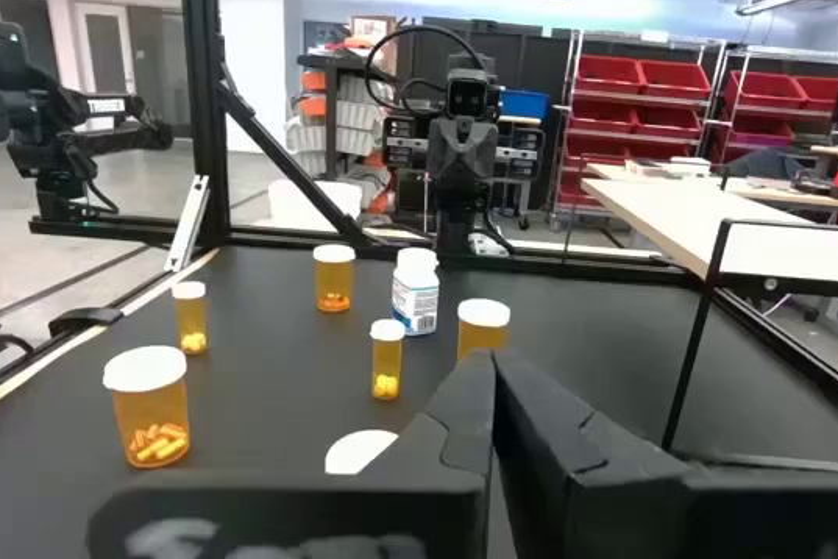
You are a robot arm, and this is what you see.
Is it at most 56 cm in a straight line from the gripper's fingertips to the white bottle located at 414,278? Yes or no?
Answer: yes
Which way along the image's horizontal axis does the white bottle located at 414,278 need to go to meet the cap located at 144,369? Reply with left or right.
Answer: left
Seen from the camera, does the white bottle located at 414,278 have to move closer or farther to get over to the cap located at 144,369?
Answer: closer
